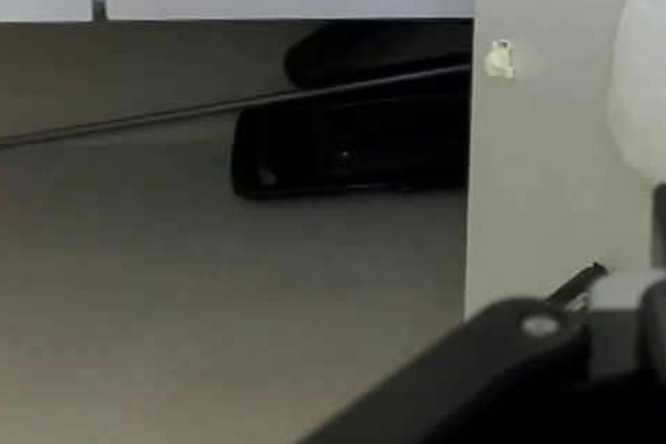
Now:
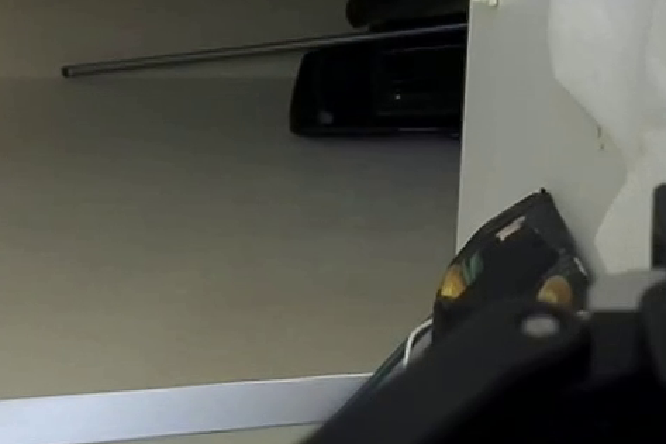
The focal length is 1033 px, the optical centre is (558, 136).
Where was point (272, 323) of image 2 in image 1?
[247, 397]
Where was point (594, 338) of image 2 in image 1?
on the gripper
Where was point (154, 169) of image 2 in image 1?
[98, 244]
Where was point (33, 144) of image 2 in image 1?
out of view
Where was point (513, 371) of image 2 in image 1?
on the gripper
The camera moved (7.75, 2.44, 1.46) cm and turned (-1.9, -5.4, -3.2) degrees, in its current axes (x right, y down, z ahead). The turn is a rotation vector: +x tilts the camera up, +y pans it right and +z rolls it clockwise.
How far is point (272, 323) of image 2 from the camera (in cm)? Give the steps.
In image 1: (247, 397)
Lens distortion: small
With the camera's turn undone = (247, 397) rotated by (1.9, 5.4, 3.2) degrees = (340, 341)
Parallax in x = 340 − 272 = 68 px
Pixels from centre = 340 − 558 = -218 px
Depth = (focal length × move right − pixels from centre × move ahead) / parallax = (1033 × 7.75 − (-218) × 1.46) / 68 = (8005.75 − (-318.28)) / 68 = 8324.03 / 68 = 122.4 cm
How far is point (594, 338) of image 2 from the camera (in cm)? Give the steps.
In image 1: it moves with the camera, so can't triangulate
Depth by eye ≈ 12.6 cm
